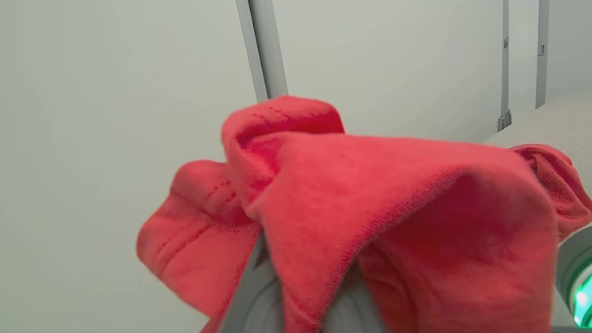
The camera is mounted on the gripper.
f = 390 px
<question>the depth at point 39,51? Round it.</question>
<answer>Roughly 20 in.</answer>
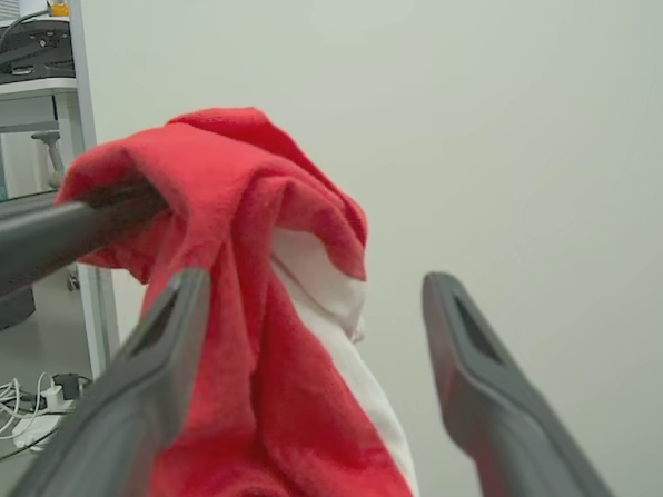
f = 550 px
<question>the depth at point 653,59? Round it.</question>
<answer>Roughly 23 in.</answer>
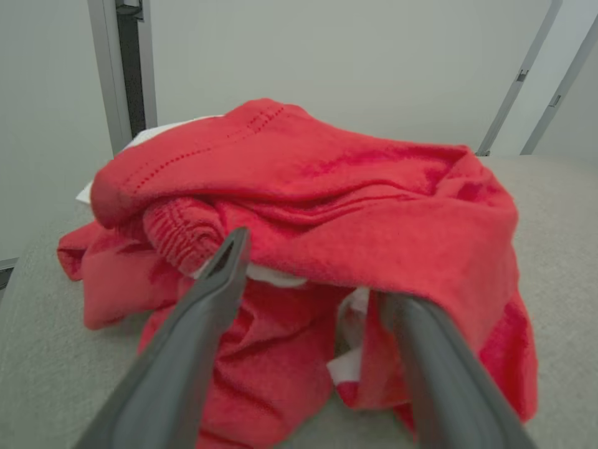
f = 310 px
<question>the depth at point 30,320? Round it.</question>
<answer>Roughly 8 in.</answer>
